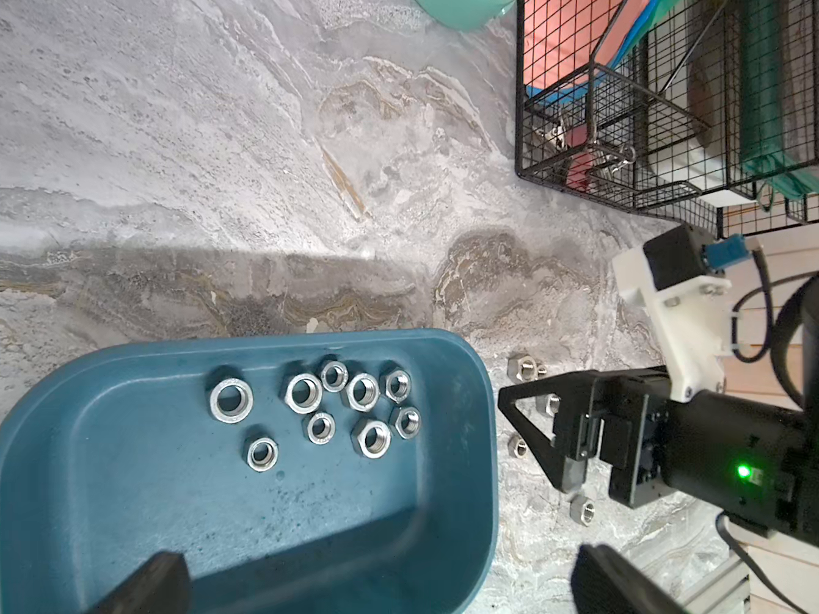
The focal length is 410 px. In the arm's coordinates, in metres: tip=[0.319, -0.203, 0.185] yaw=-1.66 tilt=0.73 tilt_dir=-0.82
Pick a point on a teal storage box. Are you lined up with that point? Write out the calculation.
Teal storage box: pixel (337, 551)
Where the gripper would land if lowered straight down: (232, 435)
Offset right in the picture ~ 0.067 m
Offset up in the picture ~ -0.077 m
Picture right, in the arm's axes = (cos(yaw), sin(yaw)) = (cos(-1.66), sin(-1.66)) = (-0.089, -0.996)
Picture up, in the arm's axes = (-sin(yaw), cos(yaw)) = (0.996, -0.089)
Move = offset right * picture right + offset up * picture up = 0.067 * (-0.089, -0.996) + (-0.077) * (0.996, -0.089) = (-0.083, -0.060) m
New position = tip + move = (0.319, -0.203) + (-0.083, -0.060) = (0.236, -0.263) m
Distance to move = sqrt((-0.083)**2 + (-0.060)**2) = 0.102 m
Lined up (within 0.02 m)? 0.102 >= 0.02, so no
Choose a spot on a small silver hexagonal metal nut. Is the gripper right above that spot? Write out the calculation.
Small silver hexagonal metal nut: pixel (581, 505)
Where the gripper would land if lowered straight down: (232, 435)
Offset right in the picture ~ 0.322 m
Offset up in the picture ~ -0.093 m
Picture right, in the arm's axes = (cos(yaw), sin(yaw)) = (cos(-1.66), sin(-1.66)) = (-0.089, -0.996)
Picture up, in the arm's axes = (-sin(yaw), cos(yaw)) = (0.996, -0.089)
Move = offset right * picture right + offset up * picture up = 0.322 * (-0.089, -0.996) + (-0.093) * (0.996, -0.089) = (-0.121, -0.312) m
New position = tip + move = (0.319, -0.203) + (-0.121, -0.312) = (0.198, -0.515) m
Distance to move = sqrt((-0.121)**2 + (-0.312)**2) = 0.335 m
Lined up (within 0.02 m)? 0.335 >= 0.02, so no
